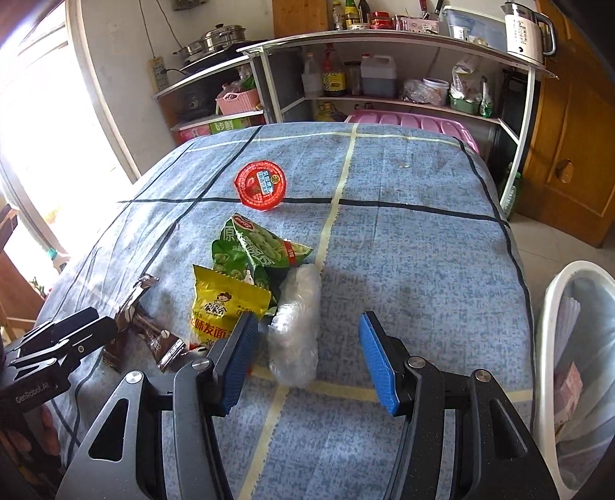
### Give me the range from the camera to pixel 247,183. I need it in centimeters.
about 20.4 centimeters

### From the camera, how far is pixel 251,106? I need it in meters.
about 0.841 meters

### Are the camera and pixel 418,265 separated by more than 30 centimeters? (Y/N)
N

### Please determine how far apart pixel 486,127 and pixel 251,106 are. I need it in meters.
about 1.142 meters

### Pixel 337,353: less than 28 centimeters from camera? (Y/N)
Y

